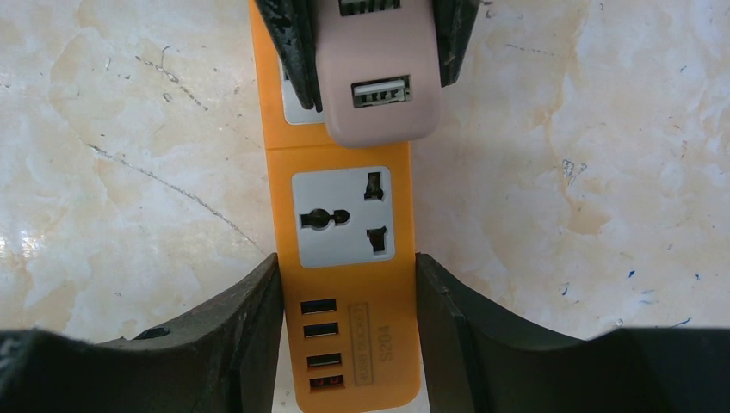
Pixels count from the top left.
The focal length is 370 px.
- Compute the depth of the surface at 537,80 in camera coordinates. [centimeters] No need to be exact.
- around 16 centimeters
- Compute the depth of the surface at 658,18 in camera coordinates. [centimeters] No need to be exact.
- around 16 centimeters
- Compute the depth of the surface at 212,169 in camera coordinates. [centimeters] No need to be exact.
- around 15 centimeters
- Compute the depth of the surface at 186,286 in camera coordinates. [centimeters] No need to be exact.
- around 16 centimeters
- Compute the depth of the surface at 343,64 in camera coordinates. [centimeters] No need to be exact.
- around 7 centimeters
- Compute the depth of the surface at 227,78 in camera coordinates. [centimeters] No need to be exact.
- around 15 centimeters
